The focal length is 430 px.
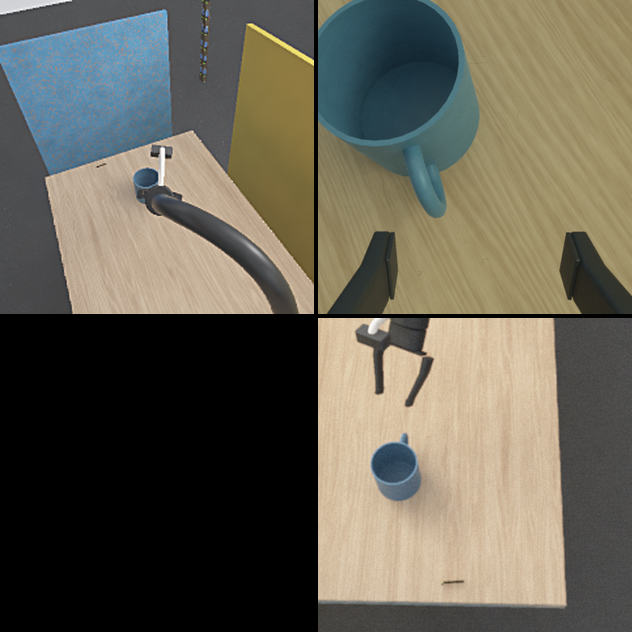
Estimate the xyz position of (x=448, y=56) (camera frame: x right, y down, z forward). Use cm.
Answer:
(-1.8, -6.8, 28.7)

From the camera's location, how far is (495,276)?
27.9 centimetres

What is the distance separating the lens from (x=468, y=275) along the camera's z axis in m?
0.281

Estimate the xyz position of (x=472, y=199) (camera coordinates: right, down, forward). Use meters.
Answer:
(-0.002, 0.029, 0.292)

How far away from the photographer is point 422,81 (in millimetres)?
312

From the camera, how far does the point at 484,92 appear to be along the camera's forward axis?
309mm

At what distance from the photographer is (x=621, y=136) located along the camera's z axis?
0.292 metres

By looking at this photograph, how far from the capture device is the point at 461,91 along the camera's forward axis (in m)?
0.225

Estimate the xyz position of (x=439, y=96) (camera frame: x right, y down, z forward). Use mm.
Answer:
(-26, -44, 308)

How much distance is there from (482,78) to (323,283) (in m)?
0.183

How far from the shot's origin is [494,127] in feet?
0.992

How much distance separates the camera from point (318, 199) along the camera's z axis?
30.3 cm

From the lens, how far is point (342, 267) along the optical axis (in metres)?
0.290
